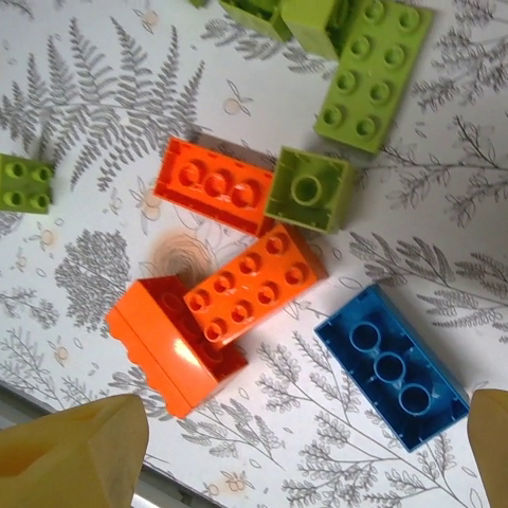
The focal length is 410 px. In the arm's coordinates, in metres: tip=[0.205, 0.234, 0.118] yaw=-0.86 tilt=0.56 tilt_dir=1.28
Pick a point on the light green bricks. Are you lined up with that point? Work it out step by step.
Light green bricks: pixel (376, 74)
Spot straight below the gripper: (370, 342)
Error right in the picture ≈ 0.005 m
Error up in the picture ≈ 0.116 m
Picture right, in the arm's axes = (cos(yaw), sin(yaw)) = (cos(-0.86), sin(-0.86)) = (0.652, -0.758)
Picture up, in the arm's axes = (-sin(yaw), cos(yaw)) = (0.758, 0.652)
Move = error right × picture right + error up × picture up = 0.005 × (0.652, -0.758) + 0.116 × (0.758, 0.652) = (0.091, 0.072) m
New position = tip + move = (0.205, 0.234) + (0.091, 0.072) = (0.296, 0.306) m
Length of the move = √(0.091² + 0.072²) = 0.116 m
Lined up (within 0.02 m)? 0.116 ≥ 0.02, so no
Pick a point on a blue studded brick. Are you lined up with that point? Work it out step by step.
Blue studded brick: pixel (389, 365)
Spot straight below the gripper: (370, 342)
Error right in the picture ≈ 0.008 m
Error up in the picture ≈ -0.009 m
Picture right, in the arm's axes = (cos(yaw), sin(yaw)) = (cos(-0.86), sin(-0.86)) = (0.652, -0.758)
Picture up, in the arm's axes = (-sin(yaw), cos(yaw)) = (0.758, 0.652)
Move = error right × picture right + error up × picture up = 0.008 × (0.652, -0.758) + (-0.009) × (0.758, 0.652) = (-0.002, -0.012) m
New position = tip + move = (0.205, 0.234) + (-0.002, -0.012) = (0.203, 0.222) m
Length of the move = √((-0.002)² + (-0.012)²) = 0.012 m
Lined up (within 0.02 m)? 0.012 < 0.02, so yes
